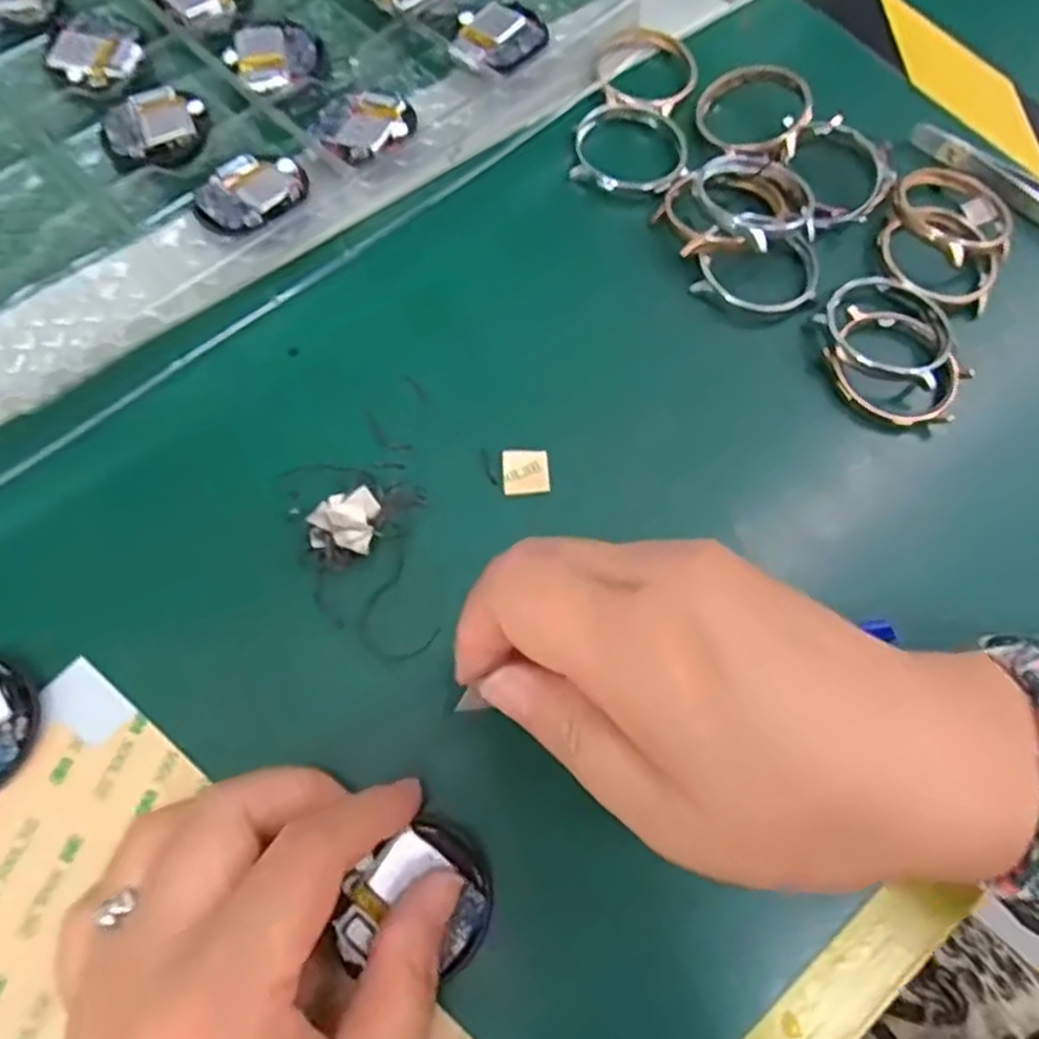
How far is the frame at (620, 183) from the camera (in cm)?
31.5
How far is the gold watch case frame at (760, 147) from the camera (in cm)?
31.7
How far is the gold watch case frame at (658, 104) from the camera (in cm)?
33.0
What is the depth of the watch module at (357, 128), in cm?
30.0
